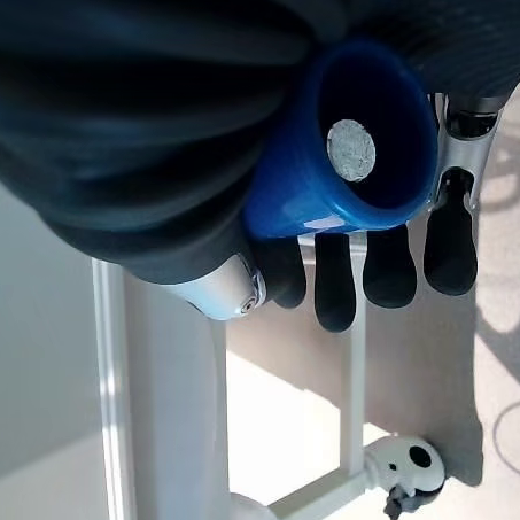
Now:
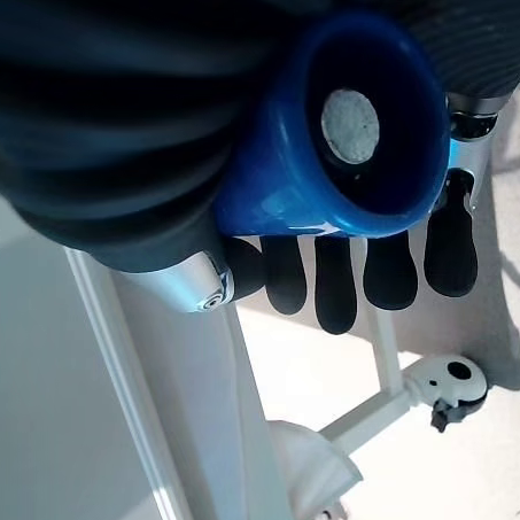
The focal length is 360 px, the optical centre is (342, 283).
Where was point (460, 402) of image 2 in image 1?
[417, 491]
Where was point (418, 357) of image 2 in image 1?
[382, 434]
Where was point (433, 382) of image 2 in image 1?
[392, 466]
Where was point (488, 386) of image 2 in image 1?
[446, 477]
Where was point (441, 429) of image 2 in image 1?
[393, 519]
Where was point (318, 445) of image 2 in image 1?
out of view
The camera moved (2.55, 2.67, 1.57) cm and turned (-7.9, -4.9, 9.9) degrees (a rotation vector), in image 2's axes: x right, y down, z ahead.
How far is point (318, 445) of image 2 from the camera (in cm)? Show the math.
Match in image 1: out of view, so can't triangulate
Depth ≈ 44.0 cm
